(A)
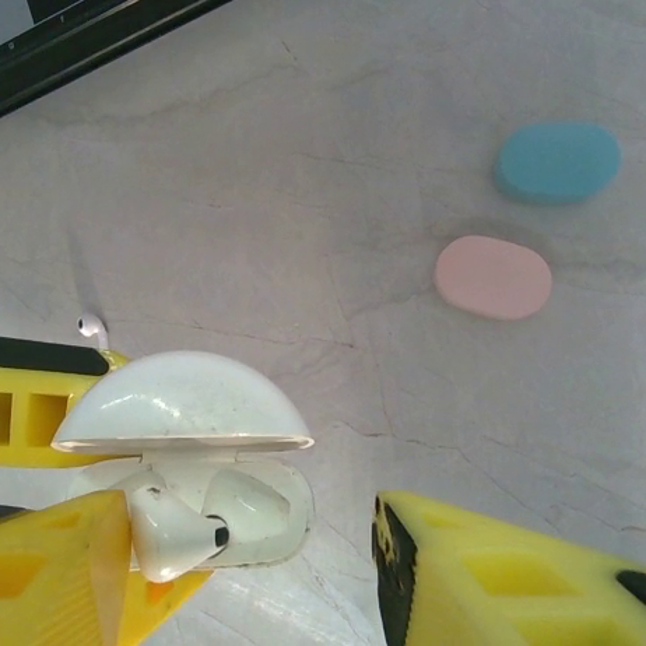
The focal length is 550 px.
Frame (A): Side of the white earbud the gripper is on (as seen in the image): right
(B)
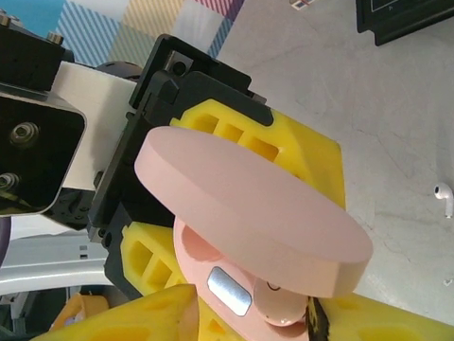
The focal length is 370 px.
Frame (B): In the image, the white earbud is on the right.
